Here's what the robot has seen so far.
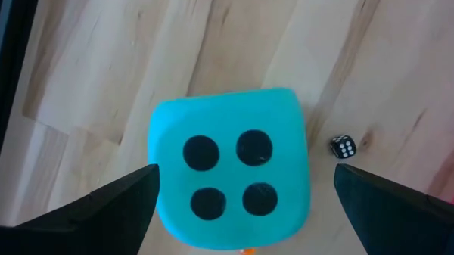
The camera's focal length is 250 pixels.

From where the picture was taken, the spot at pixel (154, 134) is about 11.9 cm away.
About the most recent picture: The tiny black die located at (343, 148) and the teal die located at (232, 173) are 10.2 cm apart.
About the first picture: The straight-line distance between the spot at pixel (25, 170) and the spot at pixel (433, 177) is 33.7 cm.
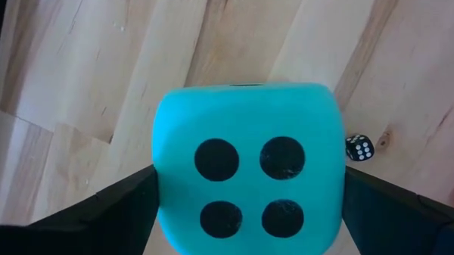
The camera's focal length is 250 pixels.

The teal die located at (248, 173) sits 9.4 cm from the camera.
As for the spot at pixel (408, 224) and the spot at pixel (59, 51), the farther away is the spot at pixel (59, 51).
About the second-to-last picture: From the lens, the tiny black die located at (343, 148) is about 17.7 cm away.
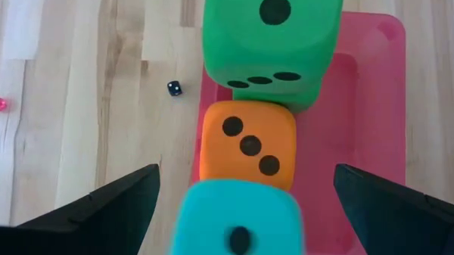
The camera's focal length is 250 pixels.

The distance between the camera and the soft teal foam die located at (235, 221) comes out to 14.5 cm.
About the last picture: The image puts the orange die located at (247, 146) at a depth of 20.0 cm.
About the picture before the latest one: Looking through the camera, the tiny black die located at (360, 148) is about 15.7 cm away.
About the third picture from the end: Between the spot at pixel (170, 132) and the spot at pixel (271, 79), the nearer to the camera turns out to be the spot at pixel (170, 132).
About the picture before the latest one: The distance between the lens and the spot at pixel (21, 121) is 18.2 cm.
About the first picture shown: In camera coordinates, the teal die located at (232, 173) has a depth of 11.6 cm.
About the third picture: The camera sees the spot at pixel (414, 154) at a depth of 27.7 cm.
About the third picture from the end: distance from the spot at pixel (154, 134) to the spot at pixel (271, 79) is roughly 10.3 cm
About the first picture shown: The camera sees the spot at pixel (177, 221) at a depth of 12.1 cm.
